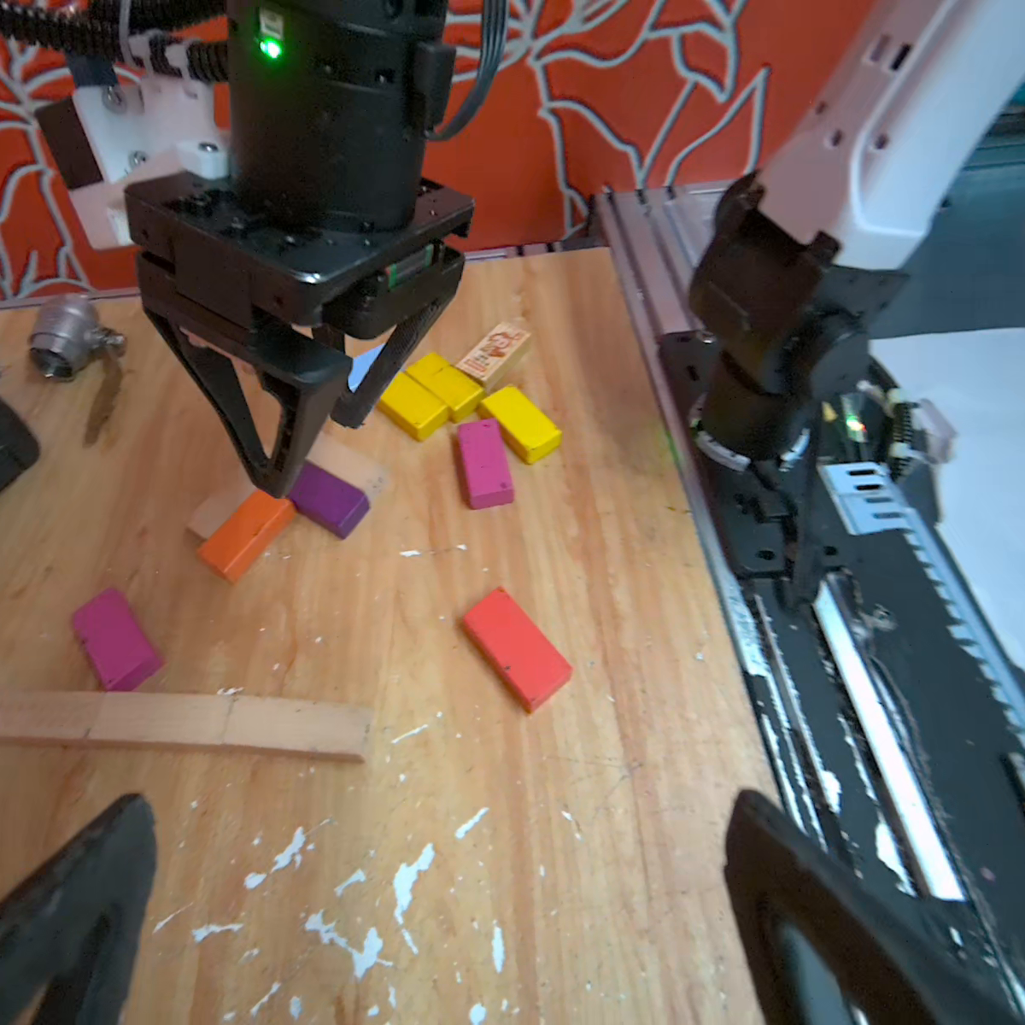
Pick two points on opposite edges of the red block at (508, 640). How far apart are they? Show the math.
Actual span ~ 6.0 cm
Edge pixels: (477, 604), (553, 692)
Span in pixels = sqrt((553 - 477)**2 + (692 - 604)**2) = 116 px
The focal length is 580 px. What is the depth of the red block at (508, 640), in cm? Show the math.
Depth = focal length * actual span / span in pixels = 580 * 6.0 / 116 = 30.0 cm
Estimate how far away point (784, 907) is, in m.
0.080
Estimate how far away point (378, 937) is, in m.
0.260
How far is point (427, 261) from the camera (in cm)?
19.0
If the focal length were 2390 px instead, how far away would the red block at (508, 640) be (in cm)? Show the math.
Depth = focal length * actual span / span in pixels = 2390 * 6.0 / 116 = 123.6 cm
